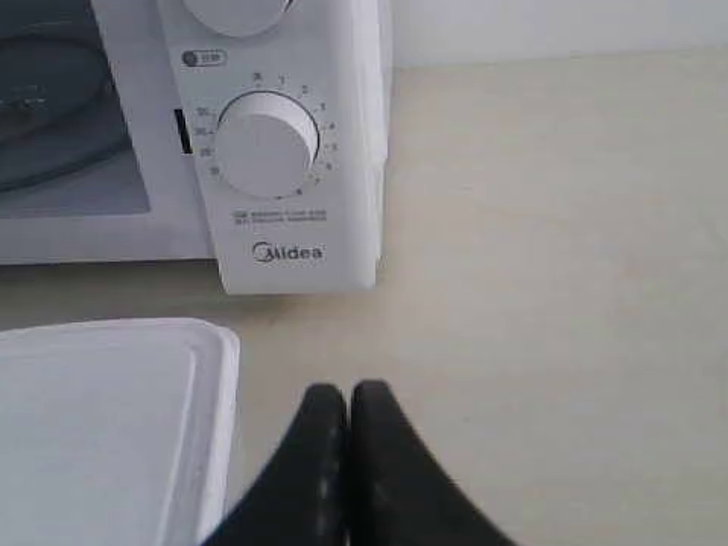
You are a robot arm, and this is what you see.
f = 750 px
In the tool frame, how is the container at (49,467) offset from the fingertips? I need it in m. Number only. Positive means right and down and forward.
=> (-0.104, 0.098, 0.121)
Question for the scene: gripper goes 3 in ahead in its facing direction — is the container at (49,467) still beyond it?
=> Yes
